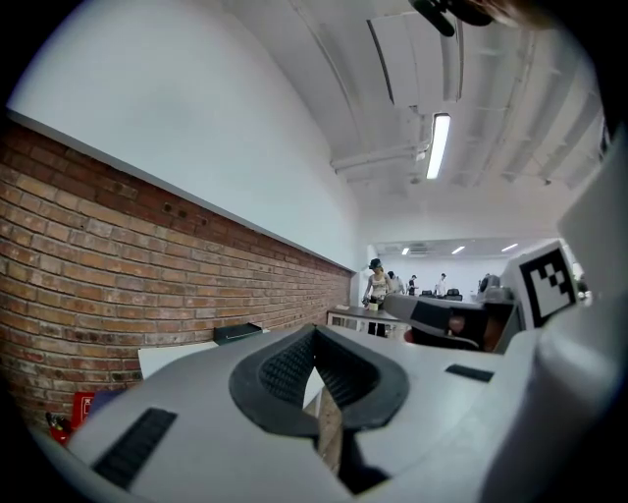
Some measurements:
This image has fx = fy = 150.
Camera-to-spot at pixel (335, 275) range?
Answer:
roughly 2.39 m
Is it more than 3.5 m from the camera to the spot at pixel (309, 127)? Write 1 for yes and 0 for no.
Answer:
0
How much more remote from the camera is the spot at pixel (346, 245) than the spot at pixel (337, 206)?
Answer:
roughly 0.39 m
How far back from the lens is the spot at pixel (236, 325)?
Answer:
roughly 0.79 m
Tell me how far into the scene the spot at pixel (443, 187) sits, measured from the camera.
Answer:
roughly 2.60 m
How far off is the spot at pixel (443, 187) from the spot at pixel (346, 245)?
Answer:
roughly 2.73 m
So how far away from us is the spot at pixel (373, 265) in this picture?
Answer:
roughly 2.52 m
